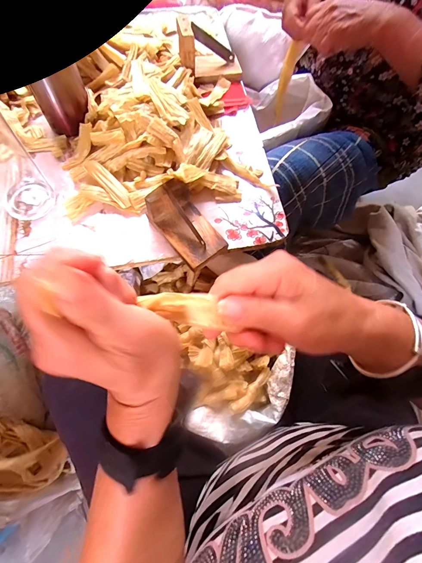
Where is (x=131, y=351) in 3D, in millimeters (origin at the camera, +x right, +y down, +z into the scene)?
(-42, 37, 154)

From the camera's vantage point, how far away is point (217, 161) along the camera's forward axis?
17.82 inches

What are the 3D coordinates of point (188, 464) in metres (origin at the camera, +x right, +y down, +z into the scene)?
(-0.028, 0.229, 0.367)

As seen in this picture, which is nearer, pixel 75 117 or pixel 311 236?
pixel 75 117

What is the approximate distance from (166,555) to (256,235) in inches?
13.82

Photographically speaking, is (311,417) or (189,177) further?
(311,417)

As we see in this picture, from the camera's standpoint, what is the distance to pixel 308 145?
1.736 ft

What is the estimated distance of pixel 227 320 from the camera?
0.198m

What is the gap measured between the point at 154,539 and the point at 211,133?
477 mm

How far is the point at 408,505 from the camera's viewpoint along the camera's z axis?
16.4cm

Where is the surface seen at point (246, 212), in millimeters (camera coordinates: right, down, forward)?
(53, -102, 436)

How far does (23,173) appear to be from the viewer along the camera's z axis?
0.430 meters

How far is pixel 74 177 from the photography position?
43.8cm

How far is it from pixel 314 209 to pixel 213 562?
0.608 m

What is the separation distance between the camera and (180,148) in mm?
427

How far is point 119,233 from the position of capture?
41.7 cm

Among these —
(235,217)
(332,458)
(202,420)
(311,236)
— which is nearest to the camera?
(332,458)

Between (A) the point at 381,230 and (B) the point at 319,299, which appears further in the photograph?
(A) the point at 381,230

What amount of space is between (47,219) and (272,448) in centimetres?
42.2

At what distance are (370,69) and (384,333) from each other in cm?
56.6

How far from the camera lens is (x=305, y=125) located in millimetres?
574

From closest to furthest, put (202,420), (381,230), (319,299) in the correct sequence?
1. (319,299)
2. (202,420)
3. (381,230)

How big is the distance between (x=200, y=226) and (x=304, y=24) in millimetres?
394
